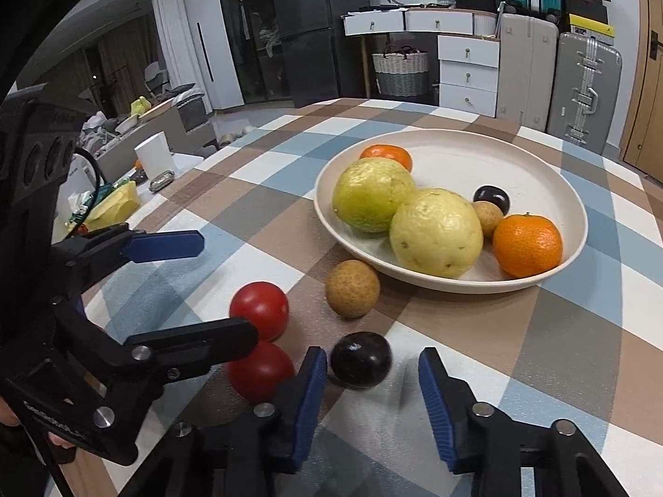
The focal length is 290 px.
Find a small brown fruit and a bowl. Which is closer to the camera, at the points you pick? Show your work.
Small brown fruit: pixel (351, 287), depth ≈ 13.3 cm
Bowl: pixel (459, 162), depth ≈ 23.6 cm
Compare the depths: 13.3 < 23.6
Answer: small brown fruit
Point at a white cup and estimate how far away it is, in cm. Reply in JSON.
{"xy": [155, 155], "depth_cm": 48.4}
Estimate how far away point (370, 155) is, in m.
0.193
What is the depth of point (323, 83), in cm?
156.4
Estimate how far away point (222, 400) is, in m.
0.124
